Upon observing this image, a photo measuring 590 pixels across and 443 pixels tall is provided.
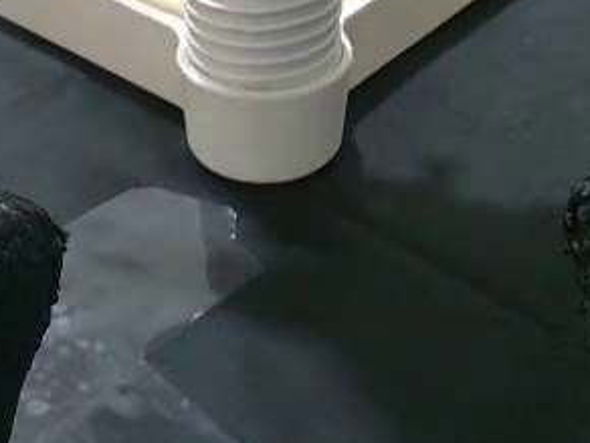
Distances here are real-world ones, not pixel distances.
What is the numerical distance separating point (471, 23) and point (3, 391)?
283 millimetres

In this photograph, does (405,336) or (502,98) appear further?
(502,98)

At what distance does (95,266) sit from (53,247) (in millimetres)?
132

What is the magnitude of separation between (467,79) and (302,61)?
92 mm

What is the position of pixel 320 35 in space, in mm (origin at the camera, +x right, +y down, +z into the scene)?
(7, -52, 226)

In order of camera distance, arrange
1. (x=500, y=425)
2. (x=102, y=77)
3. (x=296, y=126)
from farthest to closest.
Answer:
1. (x=102, y=77)
2. (x=296, y=126)
3. (x=500, y=425)

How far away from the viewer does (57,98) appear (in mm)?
292

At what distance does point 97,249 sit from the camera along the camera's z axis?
0.230 meters

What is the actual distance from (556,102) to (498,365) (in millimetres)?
122

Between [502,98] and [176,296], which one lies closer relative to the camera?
[176,296]

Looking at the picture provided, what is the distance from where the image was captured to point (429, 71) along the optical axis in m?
0.299

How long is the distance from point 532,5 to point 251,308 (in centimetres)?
20.2

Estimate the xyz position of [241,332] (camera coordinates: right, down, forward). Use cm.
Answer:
(-1.4, 2.8, 20.8)

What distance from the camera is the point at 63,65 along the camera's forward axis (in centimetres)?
30.9

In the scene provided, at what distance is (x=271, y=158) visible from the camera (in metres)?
0.243

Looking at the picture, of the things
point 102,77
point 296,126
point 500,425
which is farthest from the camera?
point 102,77

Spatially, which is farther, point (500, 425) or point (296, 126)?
point (296, 126)

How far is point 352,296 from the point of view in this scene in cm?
21.7

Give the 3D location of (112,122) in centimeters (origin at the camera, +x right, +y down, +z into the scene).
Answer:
(-6.3, -3.4, 27.8)

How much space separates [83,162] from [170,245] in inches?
2.01

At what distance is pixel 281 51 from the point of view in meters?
0.222

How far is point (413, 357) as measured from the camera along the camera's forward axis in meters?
0.202

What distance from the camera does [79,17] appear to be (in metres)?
0.295
